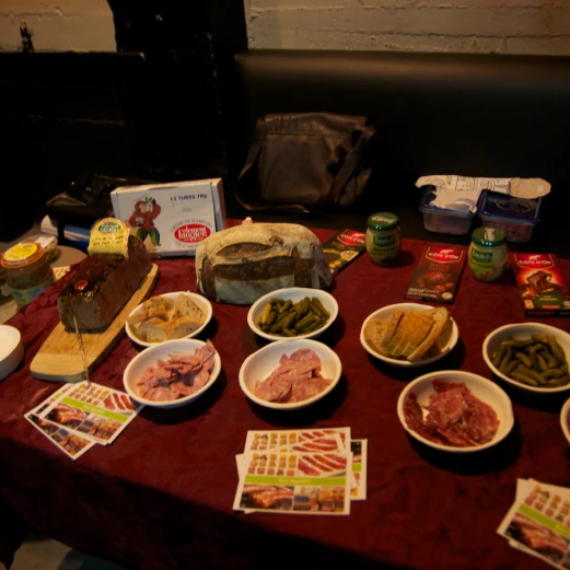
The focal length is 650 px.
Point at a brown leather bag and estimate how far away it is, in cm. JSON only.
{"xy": [305, 162], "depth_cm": 173.5}
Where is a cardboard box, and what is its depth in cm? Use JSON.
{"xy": [172, 213], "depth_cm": 128.4}
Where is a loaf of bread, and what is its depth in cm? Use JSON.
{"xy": [259, 262], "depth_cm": 111.7}
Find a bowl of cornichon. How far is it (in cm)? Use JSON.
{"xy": [536, 357], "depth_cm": 93.5}
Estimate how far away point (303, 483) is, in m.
0.81
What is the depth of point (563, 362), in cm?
92.4
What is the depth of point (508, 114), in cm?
158.6
